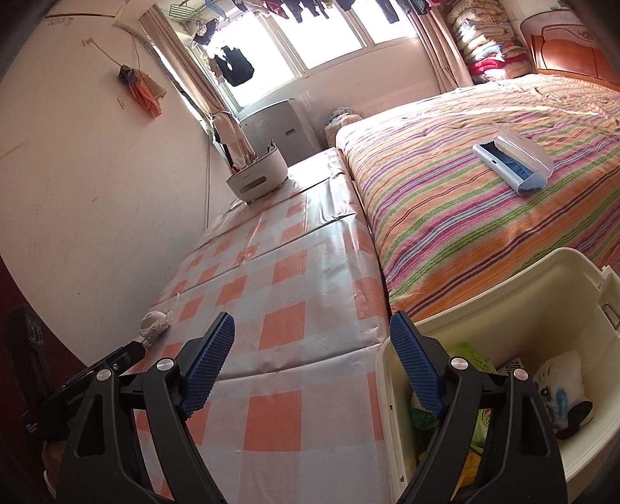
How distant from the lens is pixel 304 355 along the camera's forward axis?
206 mm

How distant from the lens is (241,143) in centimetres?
160.1

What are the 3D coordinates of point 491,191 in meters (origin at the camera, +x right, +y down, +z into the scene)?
(0.229, -0.080, 0.232)

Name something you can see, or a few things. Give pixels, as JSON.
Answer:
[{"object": "smooth cream plastic bin", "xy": [543, 295]}]

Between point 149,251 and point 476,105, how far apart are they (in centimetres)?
133.6

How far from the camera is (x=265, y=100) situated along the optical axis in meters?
2.196

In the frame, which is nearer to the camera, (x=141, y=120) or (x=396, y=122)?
(x=396, y=122)

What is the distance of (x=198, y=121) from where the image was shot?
4.457 ft

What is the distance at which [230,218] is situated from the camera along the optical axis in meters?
0.787

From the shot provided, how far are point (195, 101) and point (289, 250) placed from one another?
1600 millimetres

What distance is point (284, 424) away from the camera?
0.509ft

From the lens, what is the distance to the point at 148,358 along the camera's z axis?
33.5cm

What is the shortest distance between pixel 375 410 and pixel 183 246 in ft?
3.431

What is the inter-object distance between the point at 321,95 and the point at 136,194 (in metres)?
2.134

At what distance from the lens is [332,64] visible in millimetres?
1912

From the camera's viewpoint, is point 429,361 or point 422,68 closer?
point 429,361

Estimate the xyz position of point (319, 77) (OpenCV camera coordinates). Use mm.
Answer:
(90, -1874, 2010)
